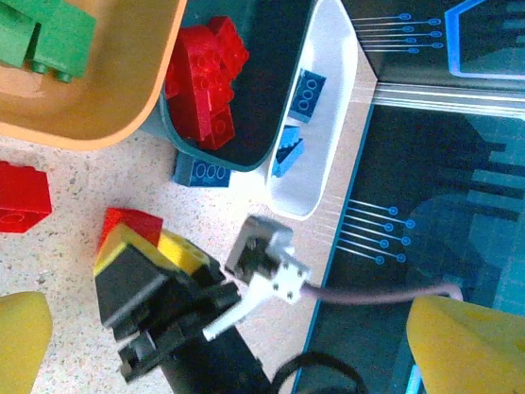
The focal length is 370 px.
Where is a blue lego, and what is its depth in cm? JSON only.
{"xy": [310, 87], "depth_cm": 48.6}
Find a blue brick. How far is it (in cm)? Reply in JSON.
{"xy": [286, 156], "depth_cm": 45.1}
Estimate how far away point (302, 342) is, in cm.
76.6
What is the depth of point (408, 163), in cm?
79.1
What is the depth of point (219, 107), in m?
0.336
